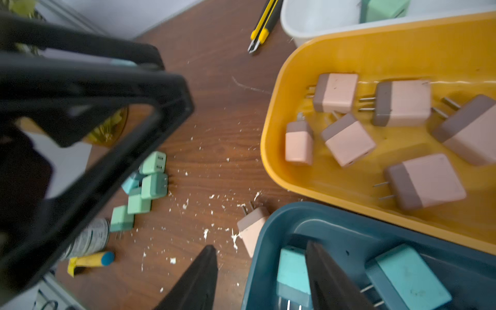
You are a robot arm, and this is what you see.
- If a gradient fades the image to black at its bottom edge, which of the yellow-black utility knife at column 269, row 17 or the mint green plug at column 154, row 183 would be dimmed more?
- The mint green plug.
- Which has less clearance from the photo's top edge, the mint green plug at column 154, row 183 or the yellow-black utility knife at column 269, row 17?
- The yellow-black utility knife.
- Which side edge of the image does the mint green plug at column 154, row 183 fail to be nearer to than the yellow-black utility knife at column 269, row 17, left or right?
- Right.
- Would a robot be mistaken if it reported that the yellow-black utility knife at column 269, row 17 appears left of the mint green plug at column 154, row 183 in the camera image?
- Yes.
